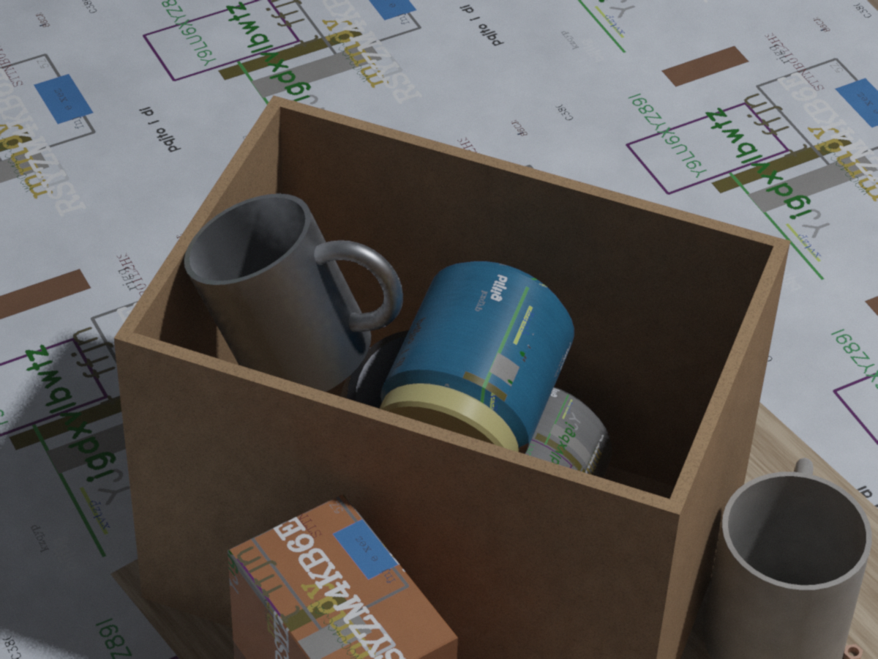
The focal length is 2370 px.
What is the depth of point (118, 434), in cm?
144.8
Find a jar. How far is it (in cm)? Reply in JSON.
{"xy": [481, 354], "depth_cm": 122.3}
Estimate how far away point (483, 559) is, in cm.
121.7
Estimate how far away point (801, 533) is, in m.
1.34
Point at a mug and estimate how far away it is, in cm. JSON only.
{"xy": [290, 295], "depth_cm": 121.8}
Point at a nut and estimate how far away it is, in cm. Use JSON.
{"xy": [852, 649], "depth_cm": 135.0}
